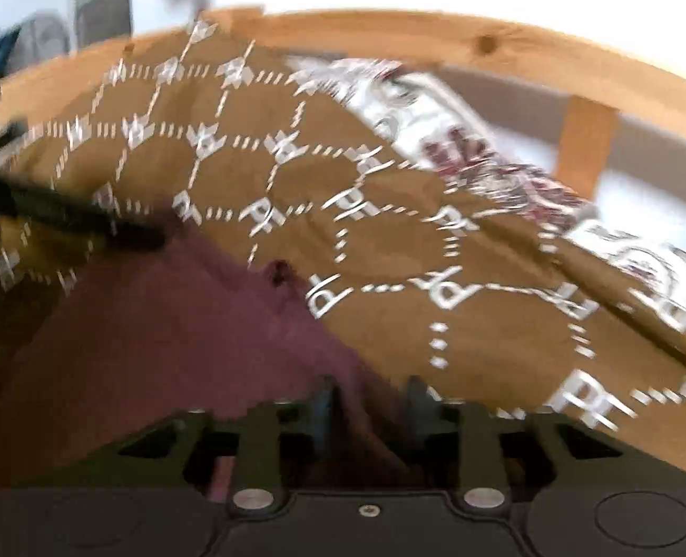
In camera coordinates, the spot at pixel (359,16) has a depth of 375 millimetres.
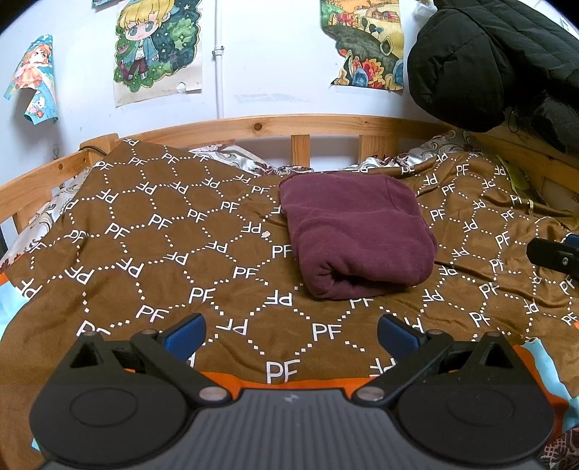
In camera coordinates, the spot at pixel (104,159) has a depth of 376 millimetres.
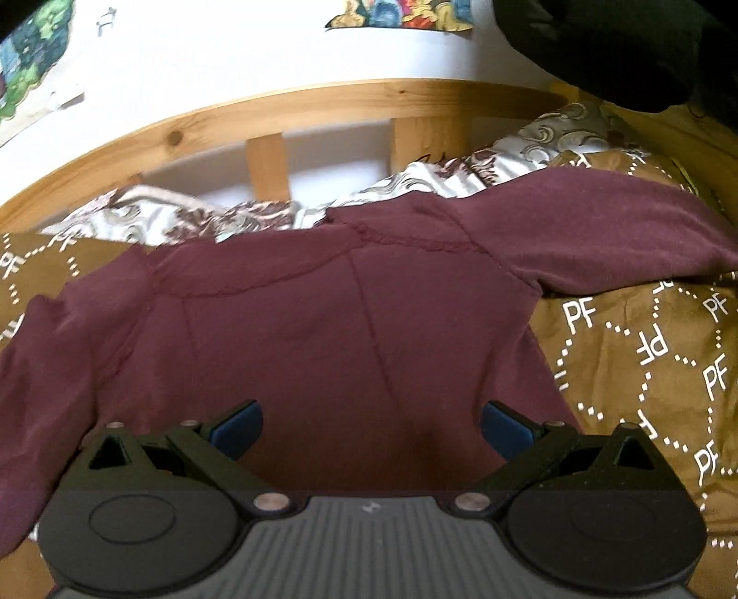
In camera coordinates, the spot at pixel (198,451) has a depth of 75 millimetres.
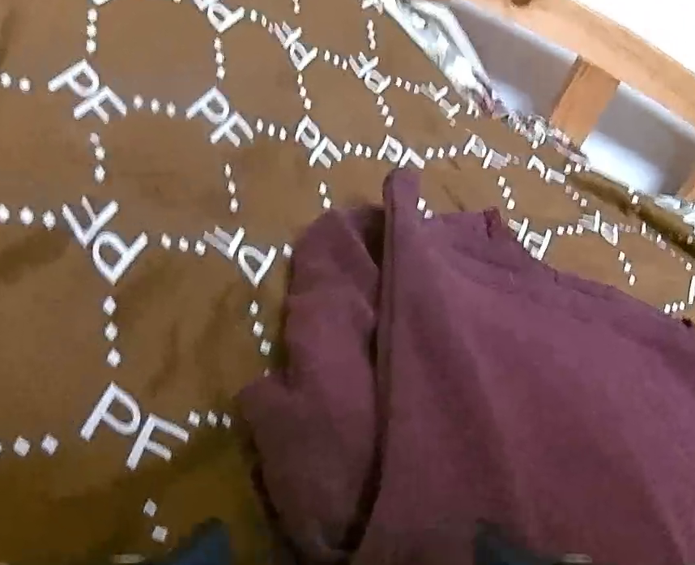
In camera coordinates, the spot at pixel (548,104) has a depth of 577 millimetres.
